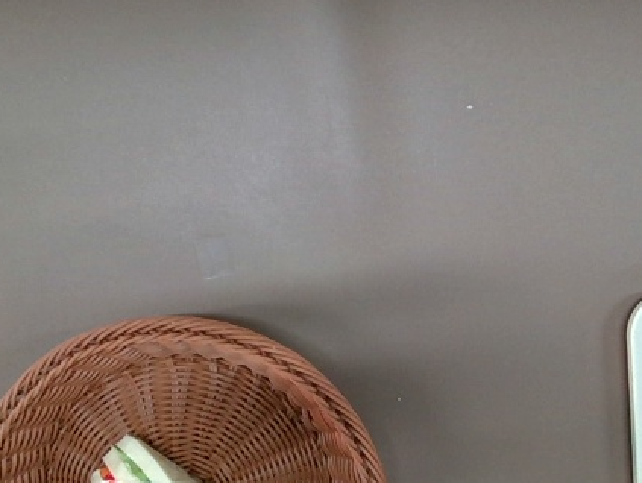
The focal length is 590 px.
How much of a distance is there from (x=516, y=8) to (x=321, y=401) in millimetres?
312

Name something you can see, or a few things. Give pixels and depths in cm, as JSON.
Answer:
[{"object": "basket", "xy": [290, 418], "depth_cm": 43.3}]

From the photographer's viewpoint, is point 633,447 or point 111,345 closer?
point 111,345

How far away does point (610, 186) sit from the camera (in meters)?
0.453

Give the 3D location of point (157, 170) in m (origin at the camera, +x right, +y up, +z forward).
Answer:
(-0.122, 0.052, 0.435)

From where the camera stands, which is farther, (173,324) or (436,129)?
(436,129)

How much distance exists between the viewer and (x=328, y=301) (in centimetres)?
44.5

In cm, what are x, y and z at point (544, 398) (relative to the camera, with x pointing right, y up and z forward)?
(17.1, -12.1, 45.6)

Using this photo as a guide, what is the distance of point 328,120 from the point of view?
0.441 meters

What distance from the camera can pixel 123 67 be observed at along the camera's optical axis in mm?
431

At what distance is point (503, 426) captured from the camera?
1.494 feet

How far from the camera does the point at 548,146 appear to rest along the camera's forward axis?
0.450m

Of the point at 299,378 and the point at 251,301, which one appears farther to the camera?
the point at 251,301

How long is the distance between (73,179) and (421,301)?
0.906 feet

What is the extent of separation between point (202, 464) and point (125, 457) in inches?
2.37

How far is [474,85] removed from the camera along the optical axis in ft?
1.461

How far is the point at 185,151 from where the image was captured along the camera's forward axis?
1.430 feet

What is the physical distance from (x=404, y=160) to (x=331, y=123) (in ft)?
0.196
